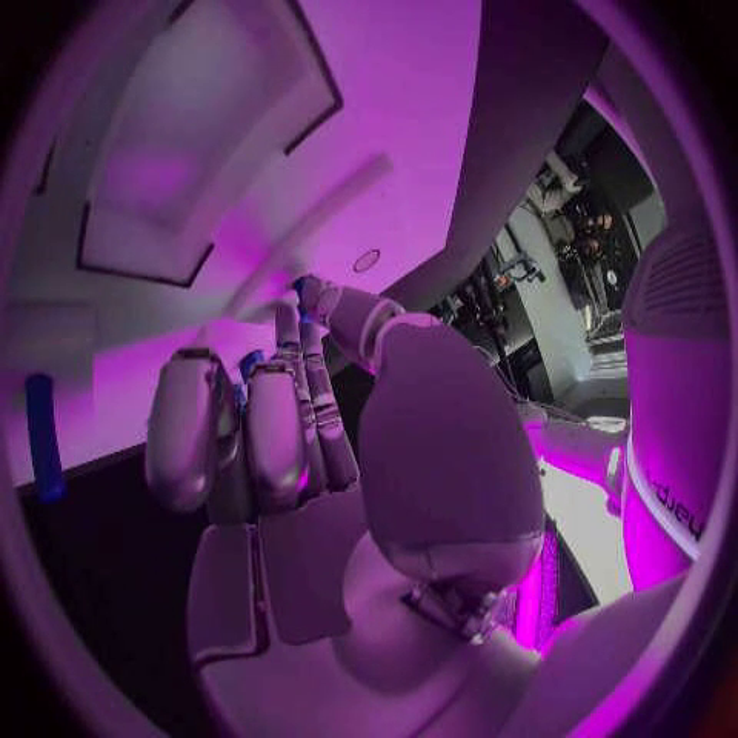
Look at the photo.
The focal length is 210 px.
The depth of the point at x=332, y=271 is 0.134 m.
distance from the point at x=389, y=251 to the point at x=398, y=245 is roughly 0.009 m
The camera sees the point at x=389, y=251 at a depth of 0.159 m.
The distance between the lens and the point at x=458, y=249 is 0.266 m.
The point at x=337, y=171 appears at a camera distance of 0.072 m.
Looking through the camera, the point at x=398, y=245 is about 0.158 m away.
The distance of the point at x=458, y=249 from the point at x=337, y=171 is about 0.256 m.
